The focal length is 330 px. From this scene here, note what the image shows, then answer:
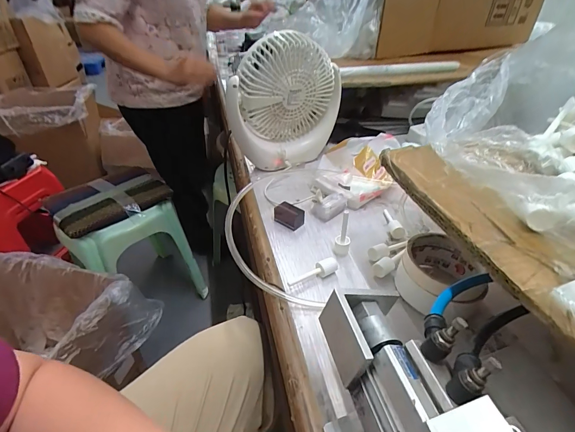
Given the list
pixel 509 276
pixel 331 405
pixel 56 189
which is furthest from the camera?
pixel 56 189

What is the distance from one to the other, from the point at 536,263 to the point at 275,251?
0.283m

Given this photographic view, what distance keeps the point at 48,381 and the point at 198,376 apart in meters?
0.143

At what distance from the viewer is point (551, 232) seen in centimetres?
22.9

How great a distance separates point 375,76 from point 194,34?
1.934ft

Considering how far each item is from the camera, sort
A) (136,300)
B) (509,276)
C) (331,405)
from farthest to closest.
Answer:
(136,300)
(331,405)
(509,276)

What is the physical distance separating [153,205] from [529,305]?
1001 millimetres

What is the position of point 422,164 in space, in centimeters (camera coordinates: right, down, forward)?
(13.1, -5.1, 32.2)

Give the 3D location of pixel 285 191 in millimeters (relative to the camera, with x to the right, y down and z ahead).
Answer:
(-4, -41, 565)

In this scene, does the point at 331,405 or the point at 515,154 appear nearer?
the point at 331,405

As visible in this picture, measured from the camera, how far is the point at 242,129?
555 mm

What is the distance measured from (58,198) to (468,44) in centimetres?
124.8

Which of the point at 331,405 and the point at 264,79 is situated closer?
the point at 331,405

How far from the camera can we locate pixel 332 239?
1.480 feet

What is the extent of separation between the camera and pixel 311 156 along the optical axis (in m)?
0.617

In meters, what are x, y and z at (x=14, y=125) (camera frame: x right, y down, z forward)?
(-1.280, -0.424, 1.546)

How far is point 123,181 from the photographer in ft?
3.454

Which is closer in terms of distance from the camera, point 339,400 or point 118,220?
point 339,400

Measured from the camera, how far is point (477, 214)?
0.254 meters

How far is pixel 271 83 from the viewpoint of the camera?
1.698 feet

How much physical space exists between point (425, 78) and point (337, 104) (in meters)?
0.234

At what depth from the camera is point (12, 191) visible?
1064 millimetres

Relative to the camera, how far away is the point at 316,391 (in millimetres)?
286
